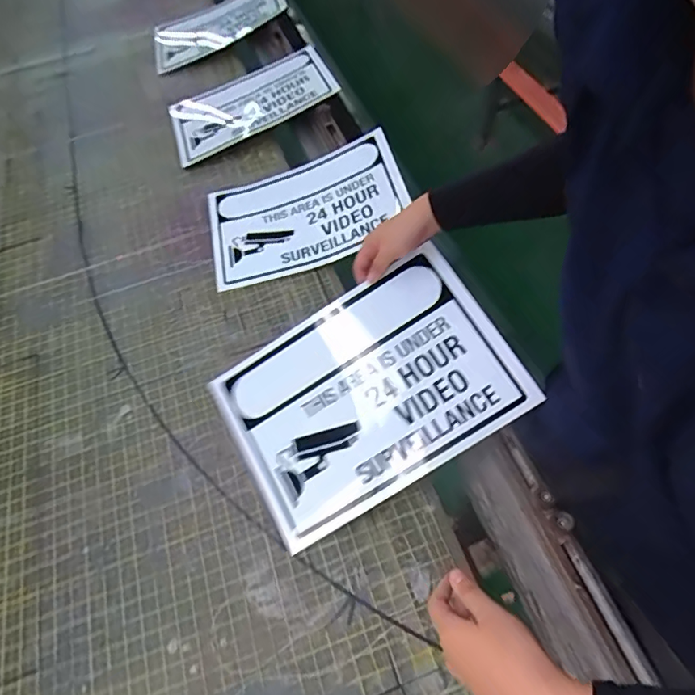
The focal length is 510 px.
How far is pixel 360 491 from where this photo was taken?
62.0cm

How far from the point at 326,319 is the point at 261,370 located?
11.3cm

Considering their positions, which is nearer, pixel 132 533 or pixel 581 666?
pixel 581 666

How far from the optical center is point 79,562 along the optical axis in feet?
2.051

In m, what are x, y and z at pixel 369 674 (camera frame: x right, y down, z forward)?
(0.024, 0.348, 0.537)

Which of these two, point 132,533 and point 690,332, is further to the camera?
point 132,533

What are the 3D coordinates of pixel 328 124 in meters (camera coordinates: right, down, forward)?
(-0.037, -0.434, 0.981)

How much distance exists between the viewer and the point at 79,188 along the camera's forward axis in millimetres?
1007

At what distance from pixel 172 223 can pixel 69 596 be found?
621 mm

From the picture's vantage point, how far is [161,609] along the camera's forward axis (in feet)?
1.929

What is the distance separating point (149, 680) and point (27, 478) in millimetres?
322

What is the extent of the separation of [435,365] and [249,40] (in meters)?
0.931

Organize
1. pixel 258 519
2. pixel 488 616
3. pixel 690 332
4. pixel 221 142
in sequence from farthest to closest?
1. pixel 221 142
2. pixel 258 519
3. pixel 488 616
4. pixel 690 332

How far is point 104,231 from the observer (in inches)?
36.74

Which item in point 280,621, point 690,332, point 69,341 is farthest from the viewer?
point 69,341

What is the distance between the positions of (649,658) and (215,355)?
64.2cm

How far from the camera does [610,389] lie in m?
0.305

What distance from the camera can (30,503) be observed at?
67.3 cm

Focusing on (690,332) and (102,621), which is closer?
(690,332)

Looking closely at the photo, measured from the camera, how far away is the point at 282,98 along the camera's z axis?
3.366 feet

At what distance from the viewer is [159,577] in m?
0.607

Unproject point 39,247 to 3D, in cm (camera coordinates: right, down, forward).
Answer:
(-56.7, -18.3, 92.8)

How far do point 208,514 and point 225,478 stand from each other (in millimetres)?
49
